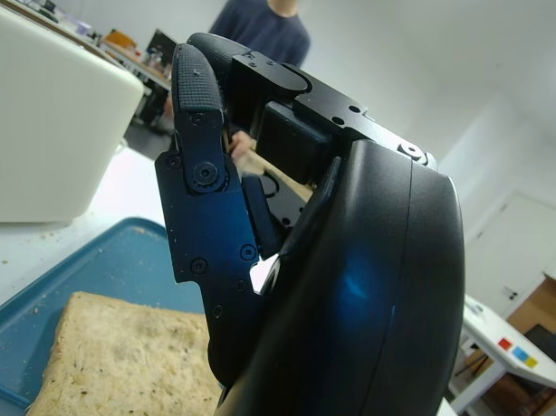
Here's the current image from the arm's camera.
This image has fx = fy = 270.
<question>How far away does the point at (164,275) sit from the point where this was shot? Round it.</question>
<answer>32 cm.</answer>
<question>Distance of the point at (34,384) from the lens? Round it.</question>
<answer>15 cm.</answer>
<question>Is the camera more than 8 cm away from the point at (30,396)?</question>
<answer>Yes.</answer>
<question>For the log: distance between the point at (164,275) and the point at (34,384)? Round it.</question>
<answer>17 cm.</answer>
